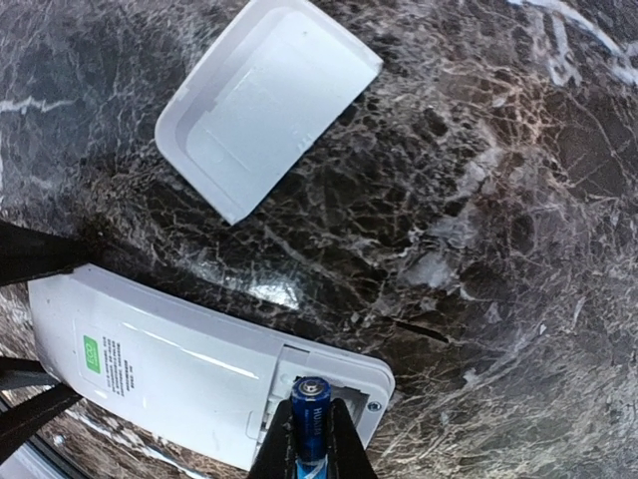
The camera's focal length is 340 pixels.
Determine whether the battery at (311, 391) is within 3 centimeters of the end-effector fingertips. Yes.
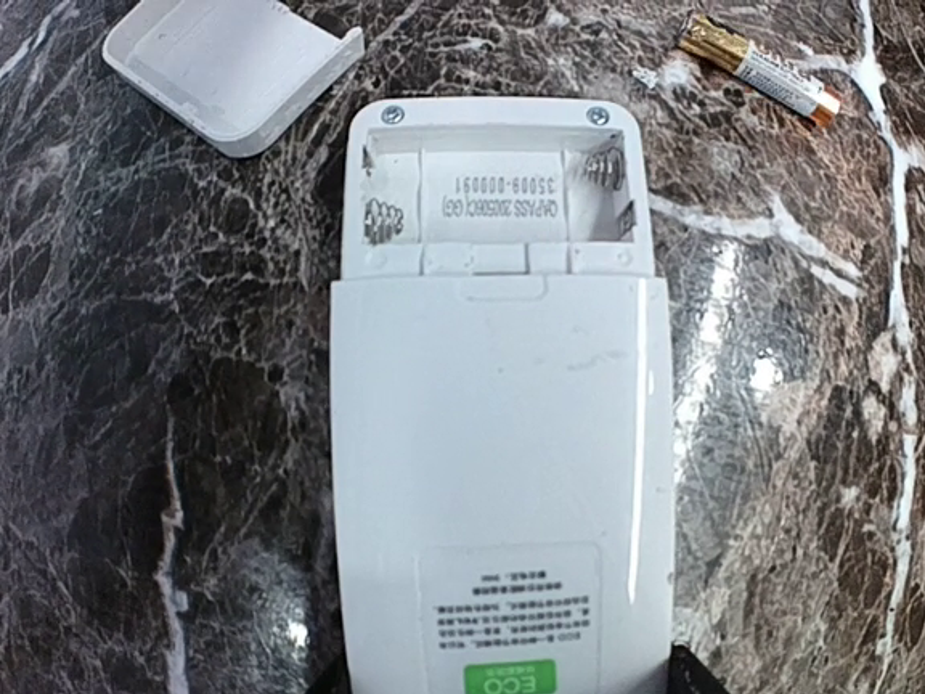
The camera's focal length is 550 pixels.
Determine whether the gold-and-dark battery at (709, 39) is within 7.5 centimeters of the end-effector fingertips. No.
